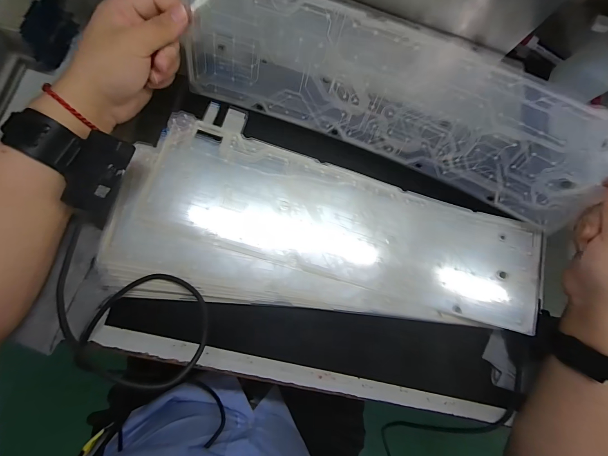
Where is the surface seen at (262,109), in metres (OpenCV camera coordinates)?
(-0.048, -0.135, 0.339)

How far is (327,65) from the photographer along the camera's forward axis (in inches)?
11.23

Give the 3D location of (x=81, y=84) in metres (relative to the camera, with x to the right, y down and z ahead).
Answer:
(-0.190, -0.123, 0.255)

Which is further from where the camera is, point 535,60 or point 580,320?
point 535,60

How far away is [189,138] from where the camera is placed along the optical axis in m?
0.32

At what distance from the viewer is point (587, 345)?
0.28 m

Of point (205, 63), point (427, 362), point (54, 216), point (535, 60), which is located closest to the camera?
point (54, 216)

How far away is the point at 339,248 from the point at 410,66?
18.6 centimetres

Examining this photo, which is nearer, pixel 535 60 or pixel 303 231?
pixel 303 231

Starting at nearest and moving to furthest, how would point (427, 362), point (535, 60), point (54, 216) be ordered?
point (54, 216)
point (427, 362)
point (535, 60)

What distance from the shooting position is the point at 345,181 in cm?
33.8

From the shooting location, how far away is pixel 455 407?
0.34 m

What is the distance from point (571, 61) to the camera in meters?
0.41

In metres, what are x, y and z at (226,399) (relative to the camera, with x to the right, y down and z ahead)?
(-0.109, 0.242, 0.420)

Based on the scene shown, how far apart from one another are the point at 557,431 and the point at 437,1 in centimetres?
49.7

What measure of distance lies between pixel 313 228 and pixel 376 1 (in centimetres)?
30.9

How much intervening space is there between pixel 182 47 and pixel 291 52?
113 mm

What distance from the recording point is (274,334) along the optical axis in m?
0.32

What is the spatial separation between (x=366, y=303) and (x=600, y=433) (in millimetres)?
244

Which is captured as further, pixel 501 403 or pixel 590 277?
pixel 501 403

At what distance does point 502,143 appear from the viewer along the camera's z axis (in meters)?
0.29

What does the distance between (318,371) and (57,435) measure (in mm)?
407

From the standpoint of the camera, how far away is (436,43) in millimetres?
253
